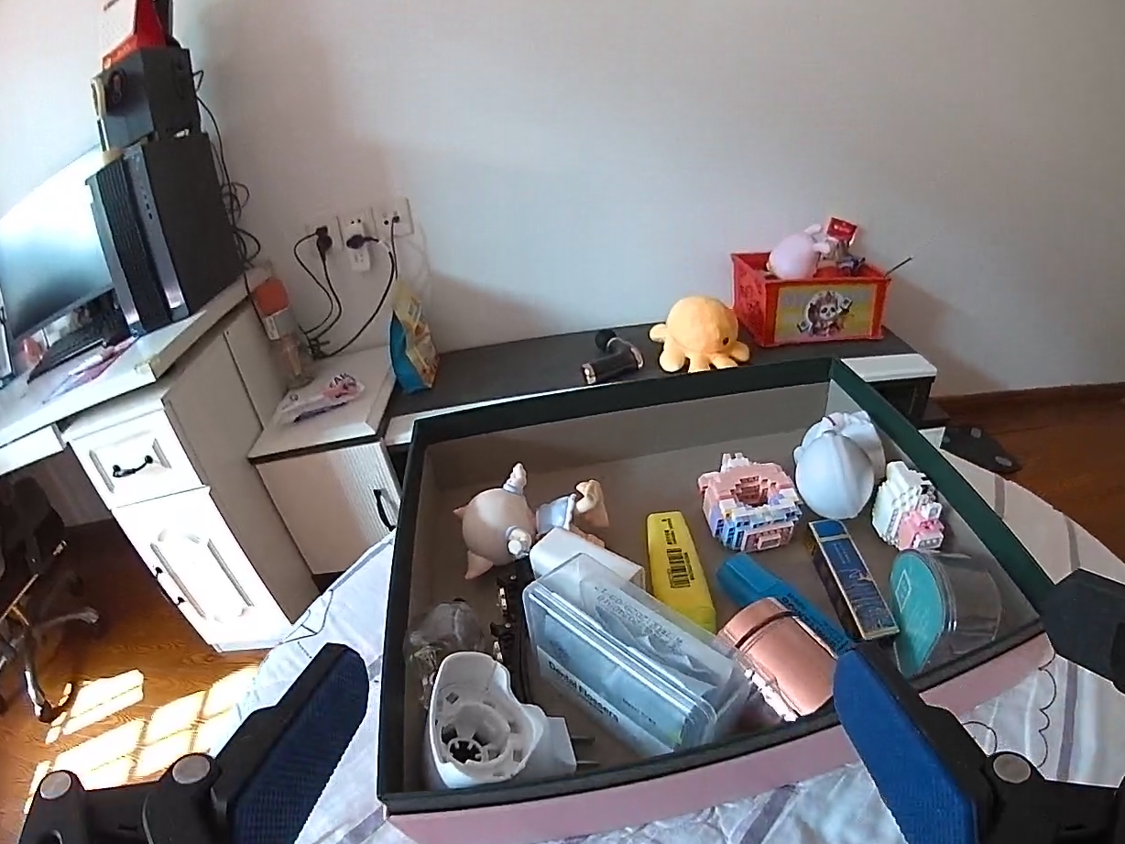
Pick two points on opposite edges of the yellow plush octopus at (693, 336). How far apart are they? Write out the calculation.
Real span ≈ 15.9 cm
Edges: (663, 347), (737, 322)
Span in pixels = √((737 − 663)² + (347 − 322)²) = 78 px
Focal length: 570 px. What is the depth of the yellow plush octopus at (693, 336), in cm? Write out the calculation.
Depth = focal length × real span ÷ span in pixels = 570 × 15.9 ÷ 78 = 116.2 cm
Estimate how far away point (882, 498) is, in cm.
27.8
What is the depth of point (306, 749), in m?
0.079
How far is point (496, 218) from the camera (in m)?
1.149
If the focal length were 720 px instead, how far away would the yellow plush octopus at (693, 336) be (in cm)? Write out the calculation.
Depth = focal length × real span ÷ span in pixels = 720 × 15.9 ÷ 78 = 146.8 cm
